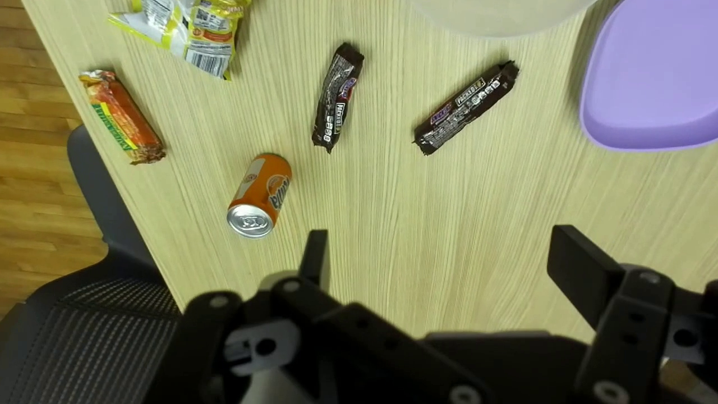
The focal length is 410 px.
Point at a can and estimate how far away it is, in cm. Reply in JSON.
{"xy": [255, 206], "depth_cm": 46.0}
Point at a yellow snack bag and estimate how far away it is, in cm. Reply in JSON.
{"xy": [188, 26], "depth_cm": 39.0}
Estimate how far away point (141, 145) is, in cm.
51.4
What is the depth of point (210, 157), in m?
0.550
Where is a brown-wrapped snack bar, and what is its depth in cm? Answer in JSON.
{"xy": [472, 101], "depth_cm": 44.4}
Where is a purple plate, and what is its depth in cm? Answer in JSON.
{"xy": [649, 97], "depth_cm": 45.0}
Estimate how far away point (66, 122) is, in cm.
140.0
